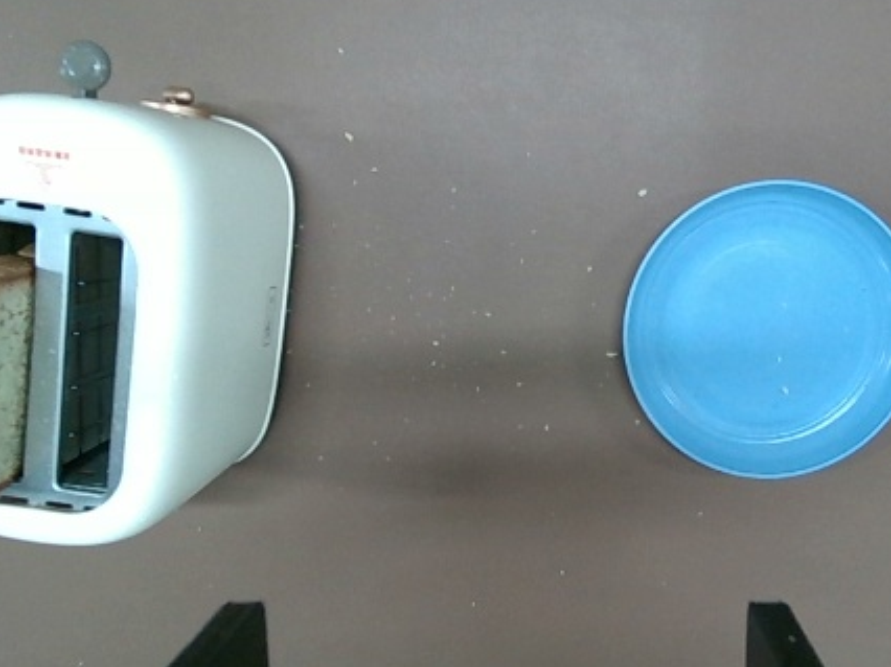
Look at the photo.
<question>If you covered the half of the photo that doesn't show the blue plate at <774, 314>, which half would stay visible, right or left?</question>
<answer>right</answer>
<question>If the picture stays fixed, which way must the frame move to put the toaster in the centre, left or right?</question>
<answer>left</answer>
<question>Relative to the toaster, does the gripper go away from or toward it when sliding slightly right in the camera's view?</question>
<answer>away from</answer>
